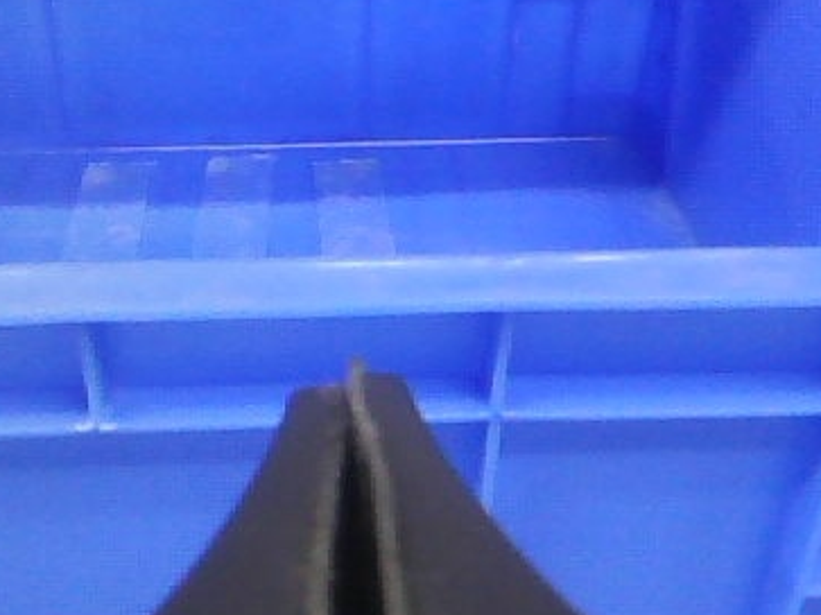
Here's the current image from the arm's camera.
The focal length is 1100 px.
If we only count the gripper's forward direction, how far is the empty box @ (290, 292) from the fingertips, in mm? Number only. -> 53
